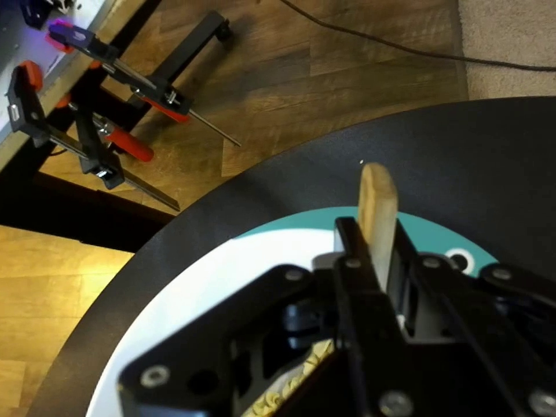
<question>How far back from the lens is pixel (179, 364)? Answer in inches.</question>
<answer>3.5 in</answer>
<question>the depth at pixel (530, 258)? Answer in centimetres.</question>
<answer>33.7 cm</answer>
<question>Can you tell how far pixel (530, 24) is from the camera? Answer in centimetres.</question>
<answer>112.6 cm</answer>
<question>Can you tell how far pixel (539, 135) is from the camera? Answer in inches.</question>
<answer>14.1 in</answer>
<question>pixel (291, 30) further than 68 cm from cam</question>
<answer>yes</answer>
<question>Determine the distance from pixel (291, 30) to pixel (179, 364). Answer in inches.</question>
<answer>60.6 in</answer>
